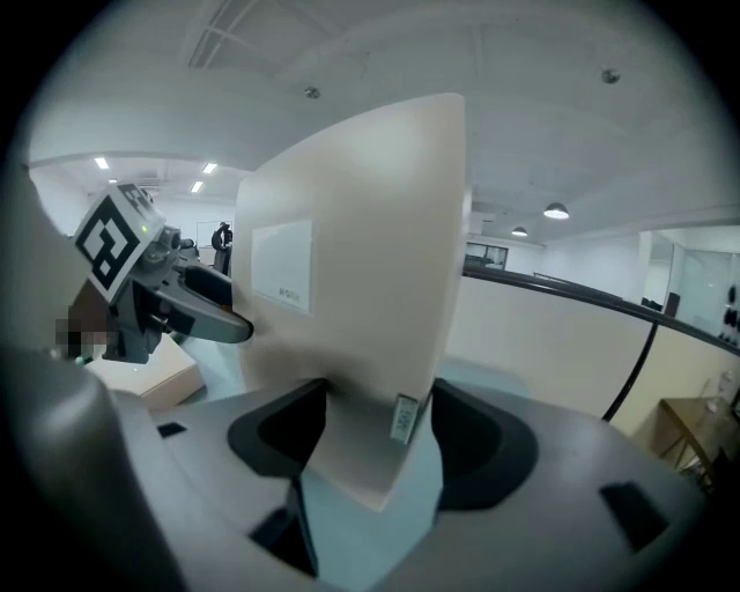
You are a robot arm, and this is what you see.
The distance from the camera to the spot at pixel <421, 335> is 6.5 cm.
The range from the camera to the spot at pixel <278, 183> is 9.9 cm.
The spot at pixel <474, 227> is more remote from the camera than the spot at pixel <479, 353> by 497.4 cm.
Measured from the camera, the spot at pixel <383, 271> is 6.9 cm away.
The z-distance from the camera to the spot at pixel <229, 340> is 12.6 cm.
The camera's distance to the spot at pixel <330, 157> comes out to 7.8 cm.
